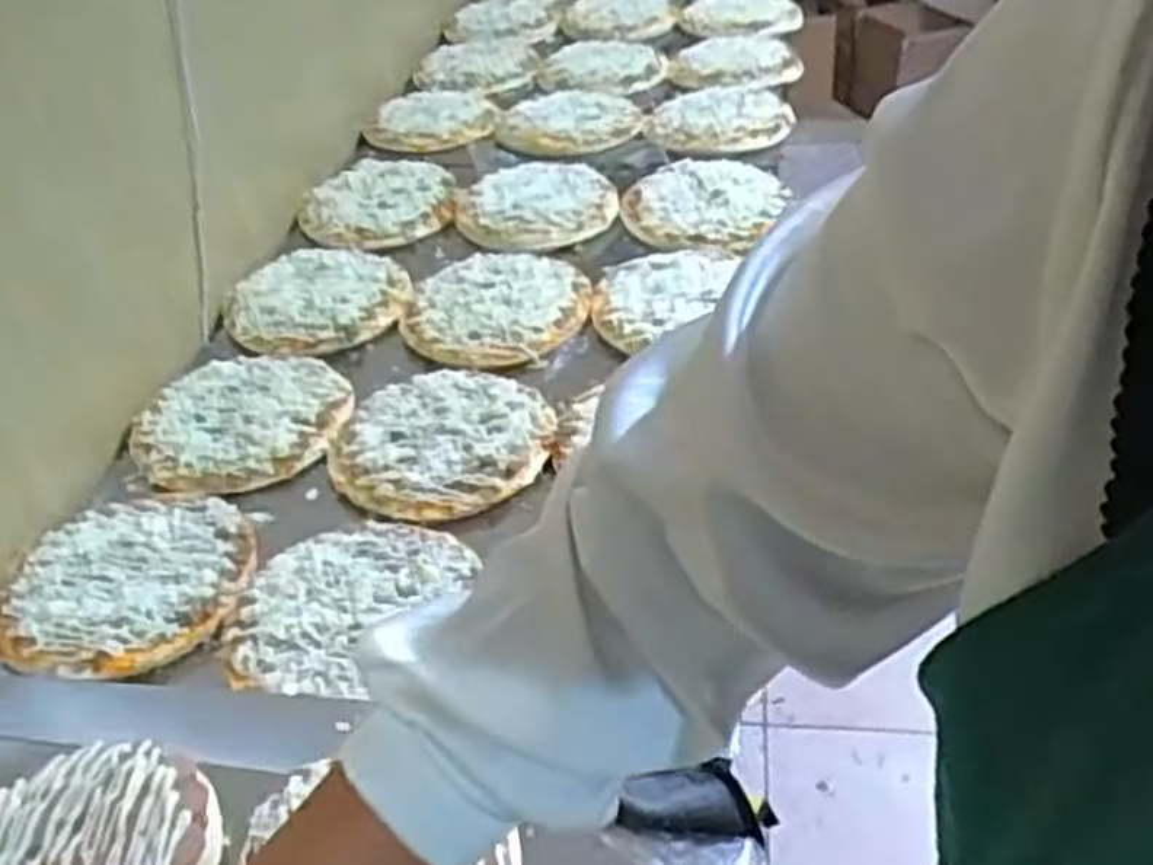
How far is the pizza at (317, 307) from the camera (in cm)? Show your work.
Endpoints: (227, 298), (412, 298)
Actual size ~ 21.4 cm
Apparent size = 412 - 227 = 185 px
Focal length ~ 1090 px
Depth = focal length * actual size / apparent size = 1090 * 21.4 / 185 = 126.1 cm
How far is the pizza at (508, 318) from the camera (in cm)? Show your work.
Endpoints: (406, 311), (589, 315)
Actual size ~ 20.6 cm
Apparent size = sqrt((589 - 406)**2 + (315 - 311)**2) = 183 px
Depth = focal length * actual size / apparent size = 1090 * 20.6 / 183 = 122.7 cm
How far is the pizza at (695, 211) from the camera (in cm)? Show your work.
Endpoints: (620, 198), (789, 203)
Actual size ~ 21.5 cm
Apparent size = sqrt((789 - 620)**2 + (203 - 198)**2) = 169 px
Depth = focal length * actual size / apparent size = 1090 * 21.5 / 169 = 138.7 cm
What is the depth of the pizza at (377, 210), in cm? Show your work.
Endpoints: (302, 203), (454, 210)
Actual size ~ 20.3 cm
Apparent size = sqrt((454 - 302)**2 + (210 - 203)**2) = 152 px
Depth = focal length * actual size / apparent size = 1090 * 20.3 / 152 = 145.6 cm
